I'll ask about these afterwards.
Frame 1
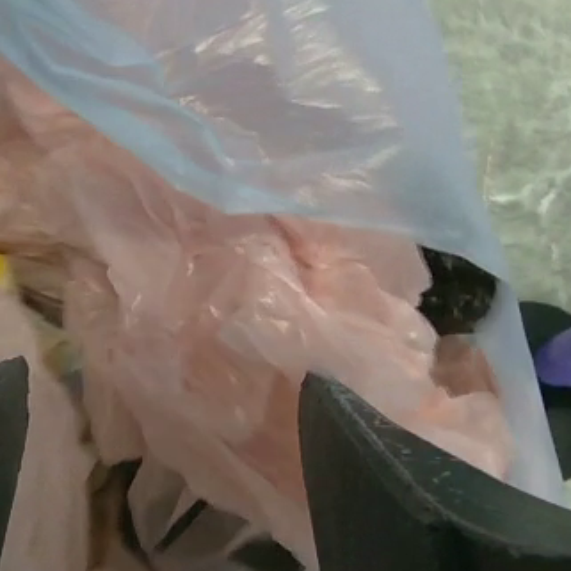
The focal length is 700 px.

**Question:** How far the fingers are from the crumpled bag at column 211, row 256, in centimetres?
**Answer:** 2.9 centimetres

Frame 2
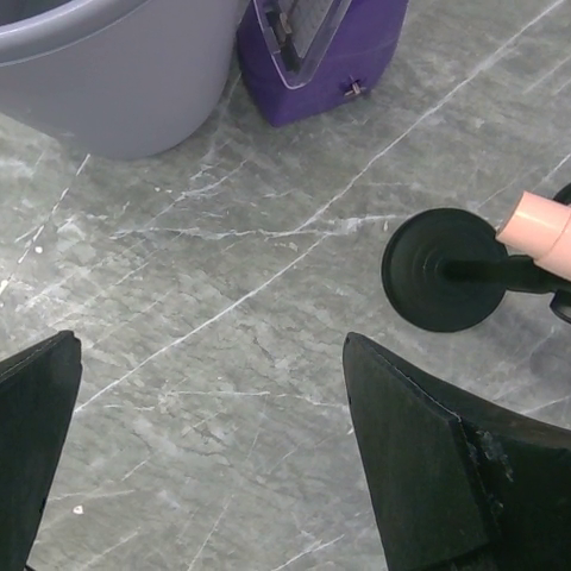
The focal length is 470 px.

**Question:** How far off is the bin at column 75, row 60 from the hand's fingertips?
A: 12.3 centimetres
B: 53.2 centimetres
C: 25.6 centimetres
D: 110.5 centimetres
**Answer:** A

